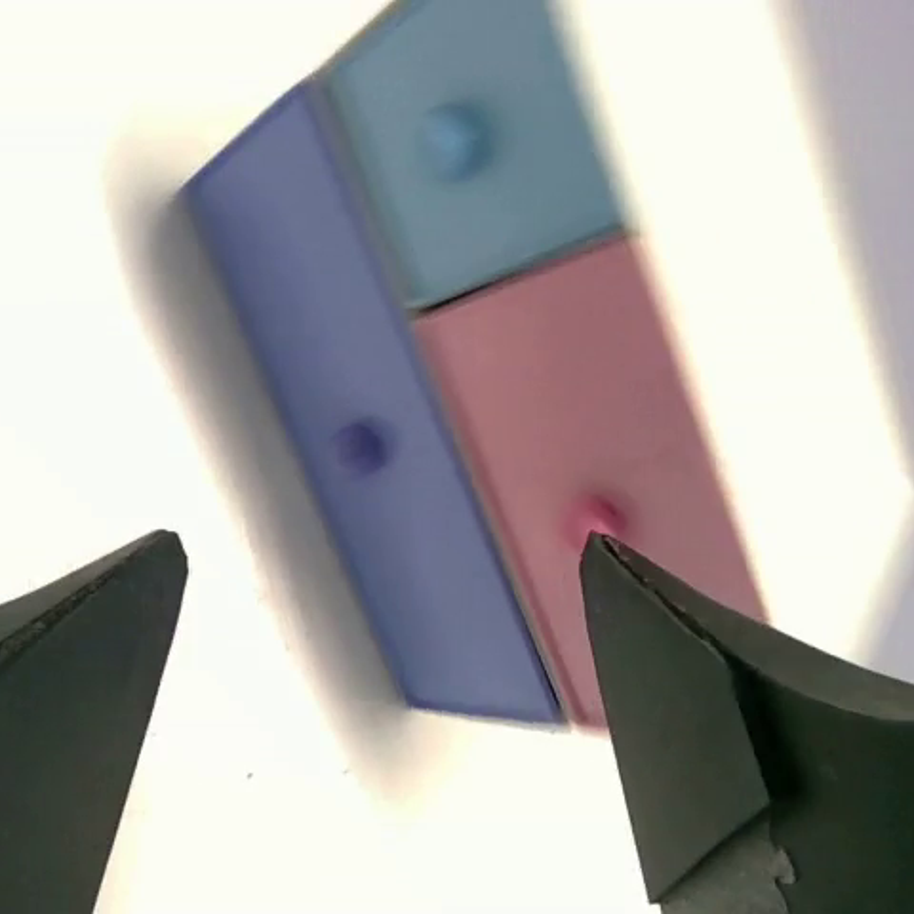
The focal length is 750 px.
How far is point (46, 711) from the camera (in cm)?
9.5
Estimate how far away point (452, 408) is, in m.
0.223
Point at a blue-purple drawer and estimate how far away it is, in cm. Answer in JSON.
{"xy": [278, 219], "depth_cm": 24.1}
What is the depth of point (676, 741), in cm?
9.9
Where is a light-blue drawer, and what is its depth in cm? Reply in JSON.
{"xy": [456, 99], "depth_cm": 17.6}
